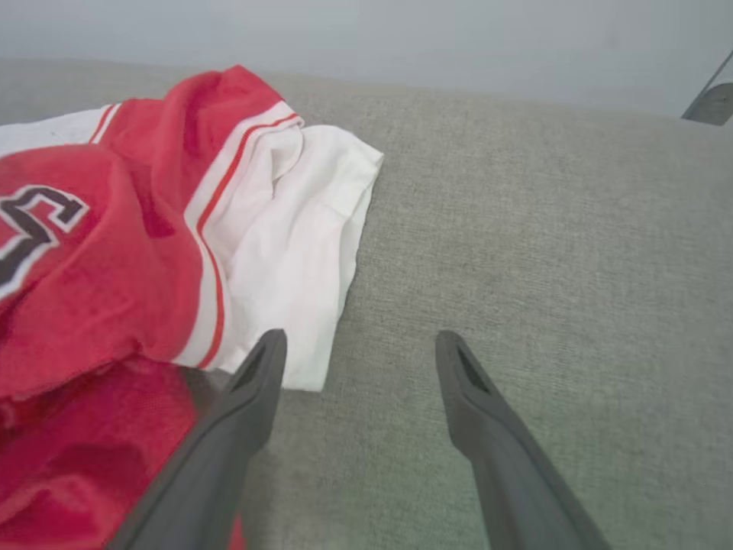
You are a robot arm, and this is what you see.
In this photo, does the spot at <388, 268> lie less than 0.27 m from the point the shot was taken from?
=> yep
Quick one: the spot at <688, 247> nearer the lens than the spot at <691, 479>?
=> nope
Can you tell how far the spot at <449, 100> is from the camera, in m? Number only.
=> 0.247
